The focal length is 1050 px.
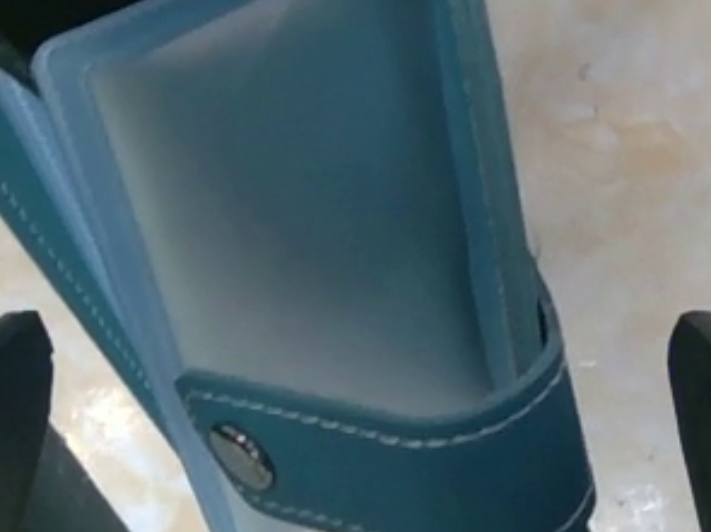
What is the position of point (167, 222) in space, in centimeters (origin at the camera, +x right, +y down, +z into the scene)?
(-2.3, -0.5, 12.7)

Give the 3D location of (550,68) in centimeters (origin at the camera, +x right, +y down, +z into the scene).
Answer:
(5.4, -5.5, 28.6)

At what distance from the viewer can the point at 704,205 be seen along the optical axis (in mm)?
283

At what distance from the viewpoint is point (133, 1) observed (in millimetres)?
131

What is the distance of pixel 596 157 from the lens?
28.5 cm

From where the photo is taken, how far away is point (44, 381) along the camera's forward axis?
14.9 cm

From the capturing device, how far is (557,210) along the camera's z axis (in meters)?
0.286

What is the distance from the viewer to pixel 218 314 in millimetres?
130

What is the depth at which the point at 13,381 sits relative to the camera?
0.440ft

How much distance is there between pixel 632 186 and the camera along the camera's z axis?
11.21 inches

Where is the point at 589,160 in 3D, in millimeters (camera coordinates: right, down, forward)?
(65, -29, 285)

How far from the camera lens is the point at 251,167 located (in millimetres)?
126
